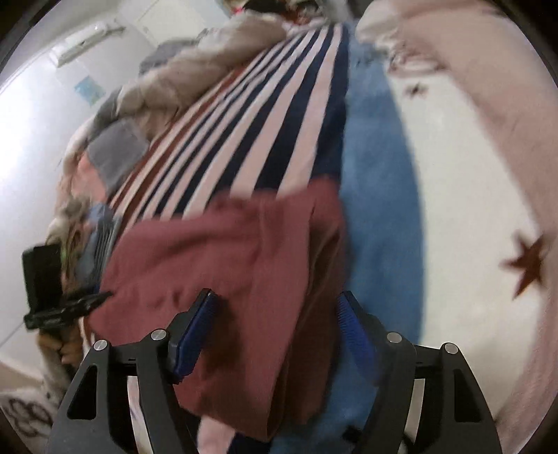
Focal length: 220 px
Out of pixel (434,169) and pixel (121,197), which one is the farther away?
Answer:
pixel (121,197)
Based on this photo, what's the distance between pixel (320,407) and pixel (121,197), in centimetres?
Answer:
about 64.2 cm
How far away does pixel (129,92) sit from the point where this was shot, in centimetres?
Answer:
about 49.9 cm
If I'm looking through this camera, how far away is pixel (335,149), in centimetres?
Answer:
about 19.2 cm
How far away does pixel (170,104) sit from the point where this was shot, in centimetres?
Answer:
about 59.1 cm
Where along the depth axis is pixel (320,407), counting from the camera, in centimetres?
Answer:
about 9.1 cm
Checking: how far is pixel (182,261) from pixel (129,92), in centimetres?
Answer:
about 76.8 cm
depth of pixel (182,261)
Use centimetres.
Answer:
about 15.8 cm
